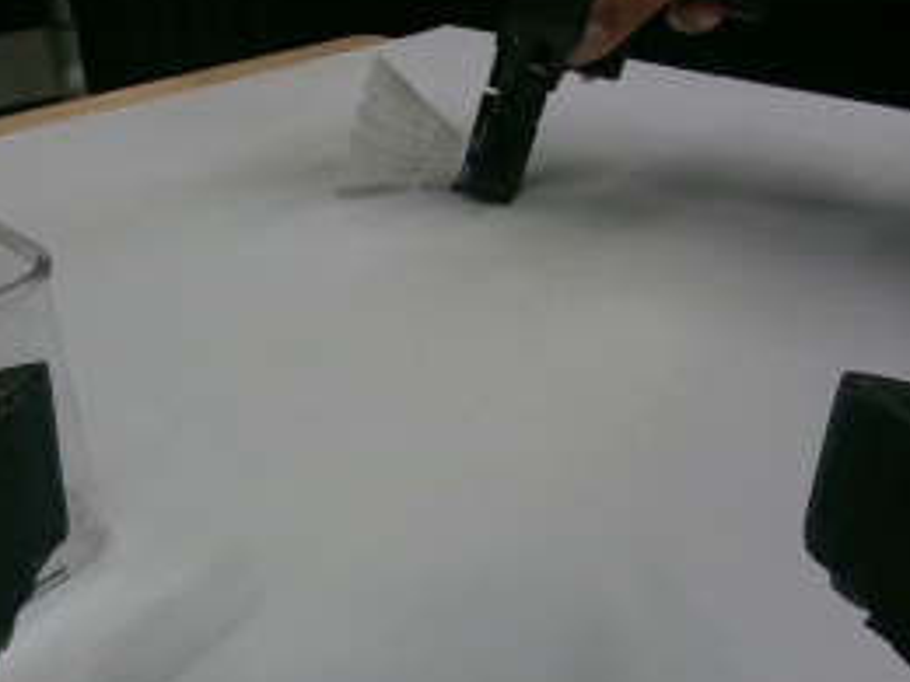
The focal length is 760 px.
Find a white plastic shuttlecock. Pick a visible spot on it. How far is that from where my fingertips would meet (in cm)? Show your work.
Where the fingertips would meet: pixel (429, 418), depth ~ 11.4 cm
White plastic shuttlecock: pixel (407, 145), depth ~ 36.6 cm
Forward = object depth - fingertip depth = 36.6 - 11.4 = 25.2 cm
Right of the fingertips ~ 1.1 cm
Down from the fingertips ~ -11.5 cm
Total distance = sqrt(forward**2 + right**2 + down**2) = sqrt(25.2**2 + 1.1**2 + (-11.5)**2) = 27.7 cm
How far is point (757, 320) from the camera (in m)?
0.289
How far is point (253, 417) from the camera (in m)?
0.234
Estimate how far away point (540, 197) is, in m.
0.378
